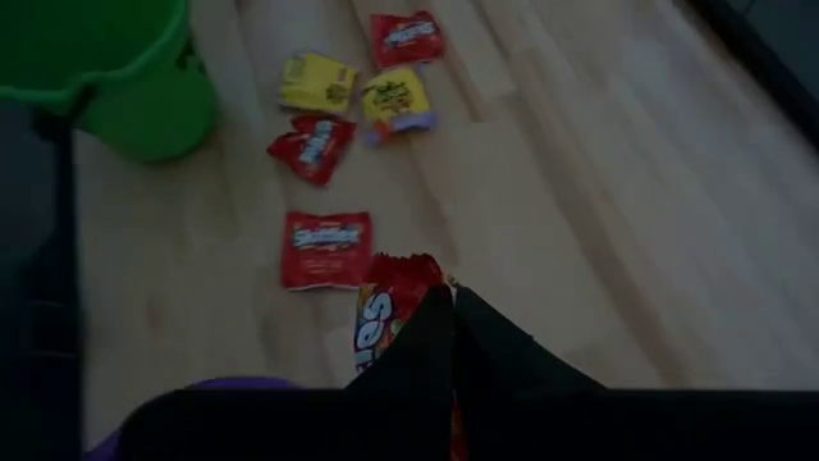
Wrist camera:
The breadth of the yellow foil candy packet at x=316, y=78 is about 7.6 centimeters.
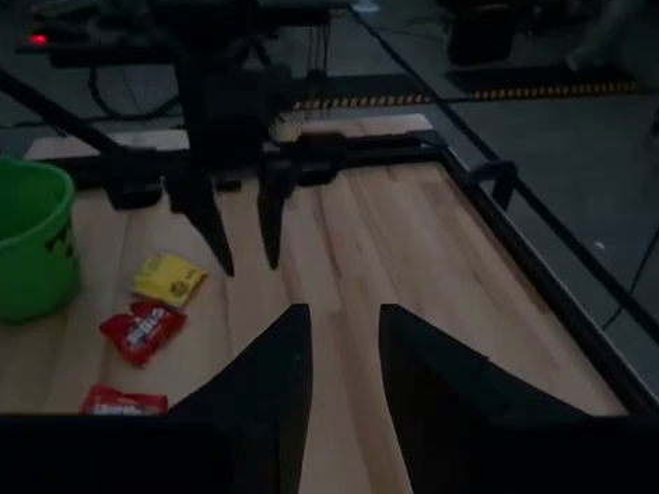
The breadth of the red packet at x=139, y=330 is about 6.6 centimeters.
